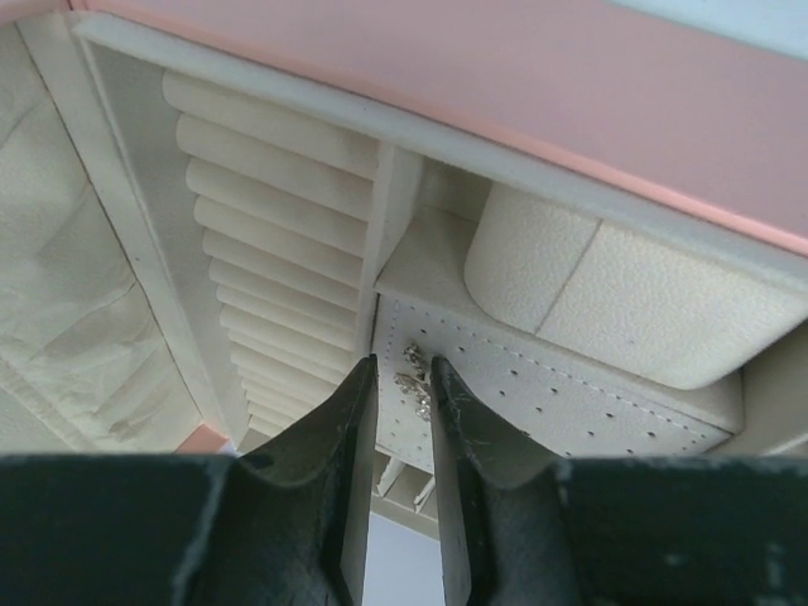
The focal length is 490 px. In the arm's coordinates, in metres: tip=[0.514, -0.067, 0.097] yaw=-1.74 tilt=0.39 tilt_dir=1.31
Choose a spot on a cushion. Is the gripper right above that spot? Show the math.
Cushion: at (606, 291)
Where the gripper would land: (408, 352)
Error right in the image ≈ 0.046 m
Error up in the image ≈ 0.049 m
Image right, in the arm's axes = (cos(yaw), sin(yaw)) = (cos(-1.74), sin(-1.74)) = (-0.168, -0.986)
Image up, in the arm's axes = (-sin(yaw), cos(yaw)) = (0.986, -0.168)
Move = error right × image right + error up × image up = 0.046 × (-0.168, -0.986) + 0.049 × (0.986, -0.168) = (0.041, -0.054) m
New position = tip + move = (0.514, -0.067) + (0.041, -0.054) = (0.555, -0.121) m
Length of the move = √(0.041² + (-0.054)²) = 0.068 m
Lined up (within 0.02 m)? 0.068 ≥ 0.02, so no
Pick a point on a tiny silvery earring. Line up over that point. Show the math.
Tiny silvery earring: at (415, 380)
Where the gripper would land: (408, 352)
Error right in the image ≈ 0.003 m
Error up in the image ≈ -0.015 m
Image right, in the arm's axes = (cos(yaw), sin(yaw)) = (cos(-1.74), sin(-1.74)) = (-0.168, -0.986)
Image up, in the arm's axes = (-sin(yaw), cos(yaw)) = (0.986, -0.168)
Move = error right × image right + error up × image up = 0.003 × (-0.168, -0.986) + (-0.015) × (0.986, -0.168) = (-0.015, 0.000) m
New position = tip + move = (0.514, -0.067) + (-0.015, 0.000) = (0.499, -0.067) m
Length of the move = √((-0.015)² + 0.000²) = 0.015 m
Lined up already (within 0.02 m)? 0.015 < 0.02, so yes
